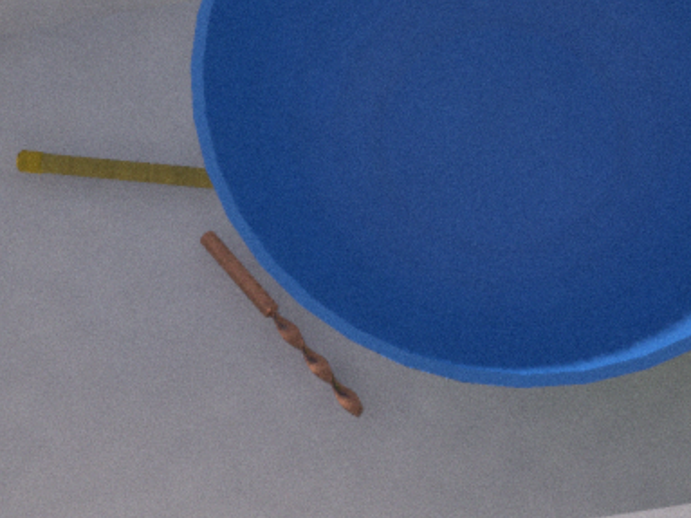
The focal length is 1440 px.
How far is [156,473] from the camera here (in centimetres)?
43.5

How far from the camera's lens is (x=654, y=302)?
36.5cm

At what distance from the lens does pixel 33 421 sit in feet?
1.453

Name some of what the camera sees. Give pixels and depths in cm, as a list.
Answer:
- pencil (112,168): 47.5 cm
- bowl (527,82): 40.0 cm

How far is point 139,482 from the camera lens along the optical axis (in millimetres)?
434

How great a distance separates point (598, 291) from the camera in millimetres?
377

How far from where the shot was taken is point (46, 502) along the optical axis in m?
0.431

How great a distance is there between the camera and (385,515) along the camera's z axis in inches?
16.85
